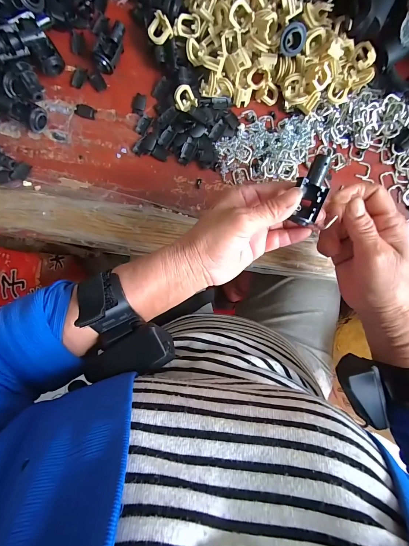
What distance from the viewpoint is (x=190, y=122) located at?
1.033 feet

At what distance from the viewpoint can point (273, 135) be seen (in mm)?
321

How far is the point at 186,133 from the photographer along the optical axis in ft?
1.041

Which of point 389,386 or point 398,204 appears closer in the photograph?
point 389,386

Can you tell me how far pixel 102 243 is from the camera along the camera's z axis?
31.2 centimetres

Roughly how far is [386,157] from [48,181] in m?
0.408

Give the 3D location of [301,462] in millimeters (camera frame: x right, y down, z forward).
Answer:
(52, 101, 143)

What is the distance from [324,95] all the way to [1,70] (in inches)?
14.30

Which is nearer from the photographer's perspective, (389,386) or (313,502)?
(313,502)

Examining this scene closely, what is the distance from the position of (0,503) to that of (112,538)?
0.193ft

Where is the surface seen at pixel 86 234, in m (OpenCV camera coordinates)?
(-0.133, -0.043, 0.306)

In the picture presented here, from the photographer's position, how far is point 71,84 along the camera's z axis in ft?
1.052

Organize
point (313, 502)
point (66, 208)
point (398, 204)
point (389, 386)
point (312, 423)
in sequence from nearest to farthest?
point (313, 502) < point (312, 423) < point (389, 386) < point (66, 208) < point (398, 204)

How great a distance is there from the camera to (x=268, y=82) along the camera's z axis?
1.040 ft

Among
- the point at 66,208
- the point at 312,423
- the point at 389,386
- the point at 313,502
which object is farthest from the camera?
the point at 66,208

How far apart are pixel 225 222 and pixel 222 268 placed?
4.1cm

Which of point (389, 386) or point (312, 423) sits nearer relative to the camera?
point (312, 423)

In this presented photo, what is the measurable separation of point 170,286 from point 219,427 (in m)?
0.109

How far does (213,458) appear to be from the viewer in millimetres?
148

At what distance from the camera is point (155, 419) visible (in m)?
0.158

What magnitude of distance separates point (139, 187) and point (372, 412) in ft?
1.099

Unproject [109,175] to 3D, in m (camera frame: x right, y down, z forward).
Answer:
(-0.112, -0.114, 0.322)

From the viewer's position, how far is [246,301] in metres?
0.473
